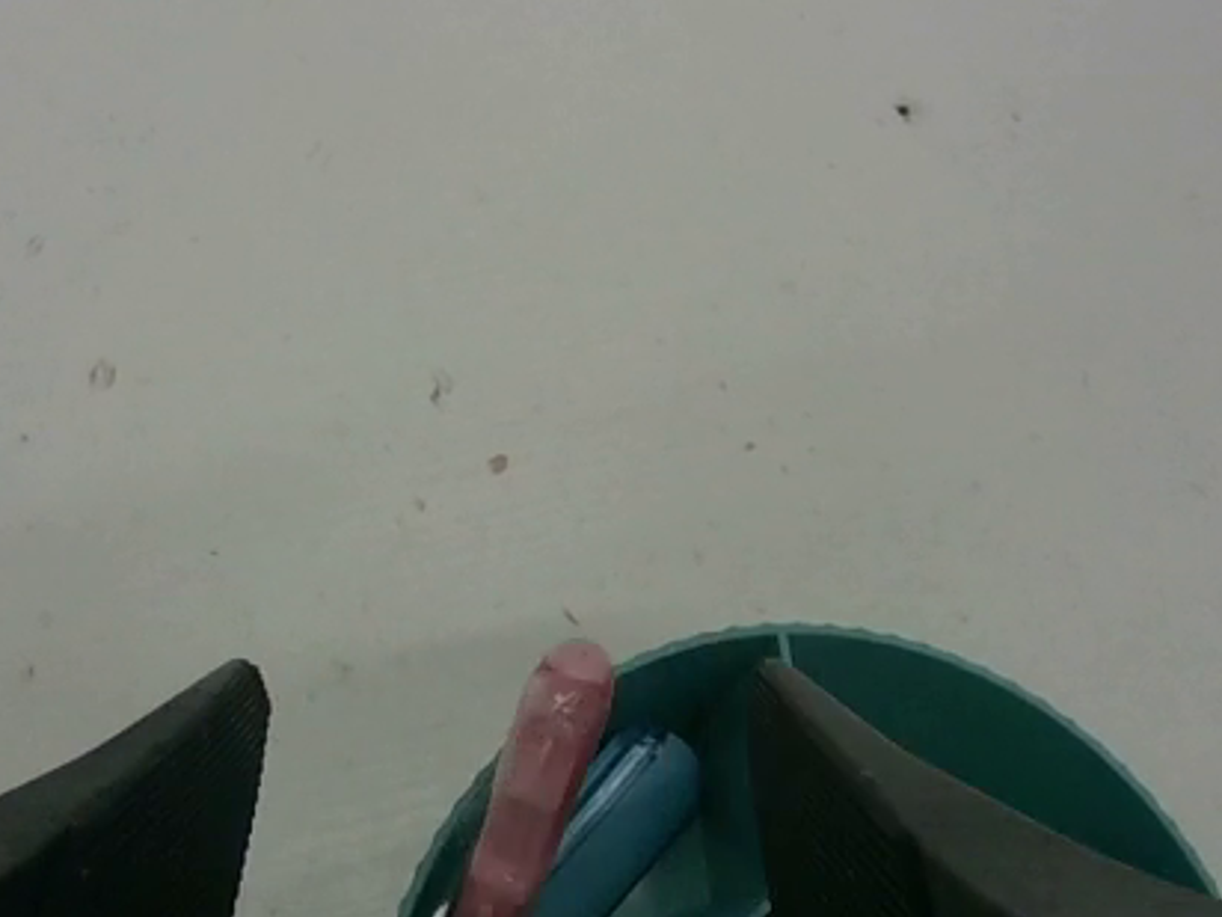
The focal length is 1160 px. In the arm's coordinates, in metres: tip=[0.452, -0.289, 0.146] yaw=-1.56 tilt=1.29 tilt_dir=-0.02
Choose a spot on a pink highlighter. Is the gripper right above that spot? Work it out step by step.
Pink highlighter: at (562, 710)
Going straight down, the gripper lands at: (482, 807)
Gap right in the picture ≈ 0.012 m
Gap up in the picture ≈ 0.015 m
Picture right, in the arm's axes = (cos(yaw), sin(yaw)) = (cos(-1.56), sin(-1.56)) = (0.011, -1.000)
Picture up, in the arm's axes = (-sin(yaw), cos(yaw)) = (1.000, 0.011)
Move = gap right * picture right + gap up * picture up = 0.012 * (0.011, -1.000) + 0.015 * (1.000, 0.011) = (0.015, -0.012) m
New position = tip + move = (0.452, -0.289) + (0.015, -0.012) = (0.467, -0.301) m
Distance to move = sqrt(0.015^2 + (-0.012)^2) = 0.019 m
Lined up (within 0.02 m)? 0.019 < 0.02, so yes
